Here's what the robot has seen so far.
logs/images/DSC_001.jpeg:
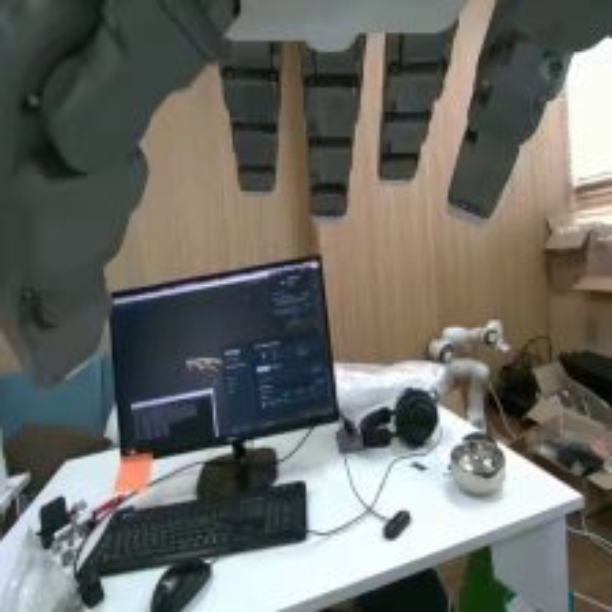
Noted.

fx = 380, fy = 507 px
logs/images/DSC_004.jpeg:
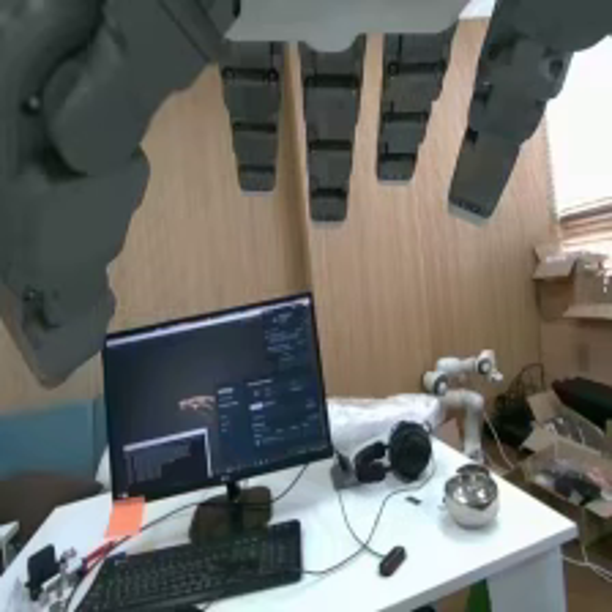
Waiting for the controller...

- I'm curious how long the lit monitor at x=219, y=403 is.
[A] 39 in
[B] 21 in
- [B] 21 in
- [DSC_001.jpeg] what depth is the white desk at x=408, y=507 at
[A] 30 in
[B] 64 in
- [A] 30 in
